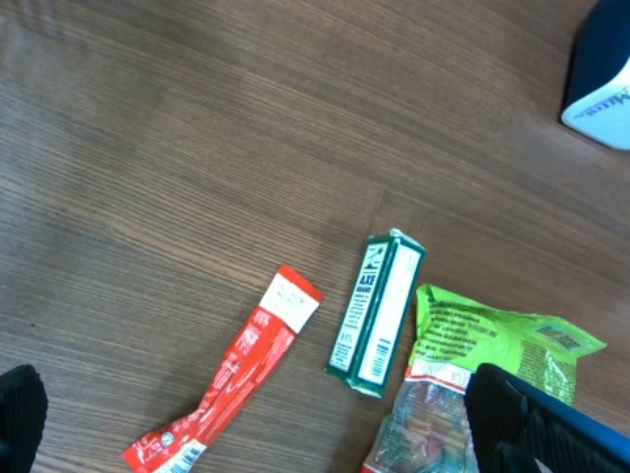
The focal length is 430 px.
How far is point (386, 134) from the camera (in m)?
0.311
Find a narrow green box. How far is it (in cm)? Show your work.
Position in the image: (360, 361)
Endpoints: (352, 388), (402, 234)
Apparent size = sqrt((402 - 352)**2 + (388 - 234)**2) = 162 px
Physical size ~ 9.8 cm
Depth = focal length * physical size / apparent size = 430 * 9.8 / 162 = 26.0 cm
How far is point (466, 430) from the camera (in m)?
0.300
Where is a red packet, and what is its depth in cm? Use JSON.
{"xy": [168, 448], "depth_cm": 23.8}
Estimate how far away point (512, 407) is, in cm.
7.9
